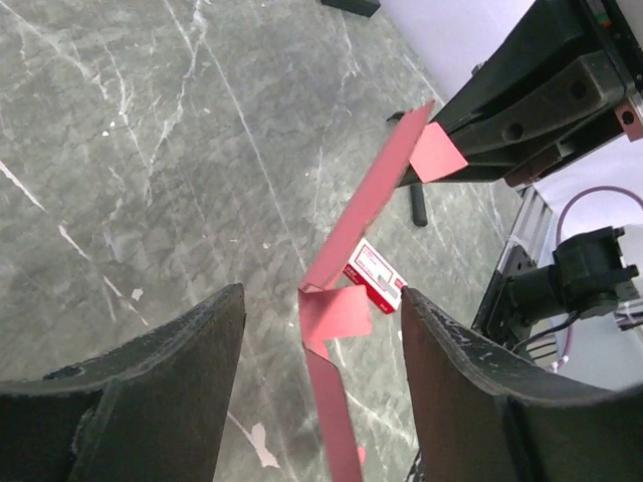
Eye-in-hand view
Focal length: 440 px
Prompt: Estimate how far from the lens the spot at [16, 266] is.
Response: 10.0 inches

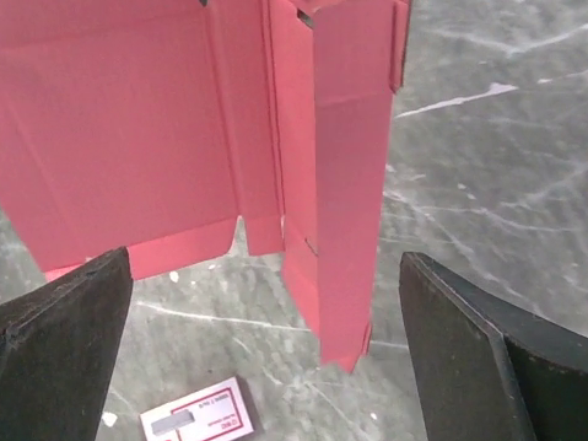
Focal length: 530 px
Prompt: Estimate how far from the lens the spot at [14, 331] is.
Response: 3.6 inches

